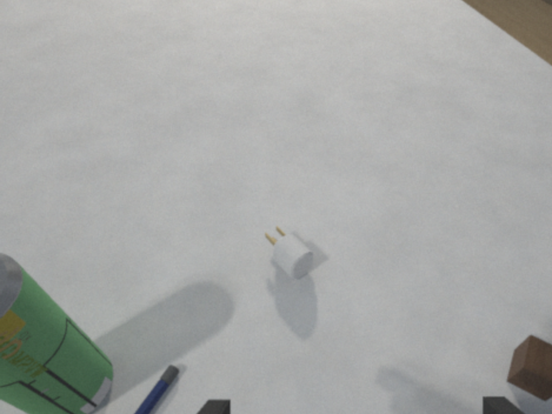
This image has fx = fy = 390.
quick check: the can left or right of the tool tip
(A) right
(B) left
(B) left
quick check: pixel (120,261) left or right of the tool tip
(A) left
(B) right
(A) left
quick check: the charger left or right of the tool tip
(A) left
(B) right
(A) left
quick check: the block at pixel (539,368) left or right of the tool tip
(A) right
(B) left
(A) right
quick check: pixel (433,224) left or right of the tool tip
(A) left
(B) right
(B) right
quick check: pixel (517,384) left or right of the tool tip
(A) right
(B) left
(A) right
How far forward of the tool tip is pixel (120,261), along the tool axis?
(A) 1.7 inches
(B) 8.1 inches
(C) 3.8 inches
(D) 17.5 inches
(B) 8.1 inches
